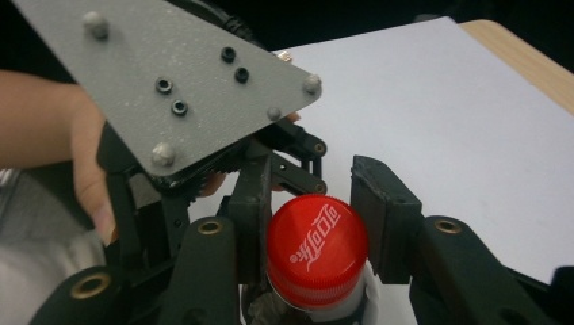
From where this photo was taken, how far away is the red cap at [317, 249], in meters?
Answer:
0.091
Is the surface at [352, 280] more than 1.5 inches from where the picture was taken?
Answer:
Yes
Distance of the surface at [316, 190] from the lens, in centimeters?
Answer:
15.9
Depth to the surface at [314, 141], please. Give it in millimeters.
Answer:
159
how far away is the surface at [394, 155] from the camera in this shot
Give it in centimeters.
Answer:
34.5
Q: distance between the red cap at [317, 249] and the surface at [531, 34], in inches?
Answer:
64.1
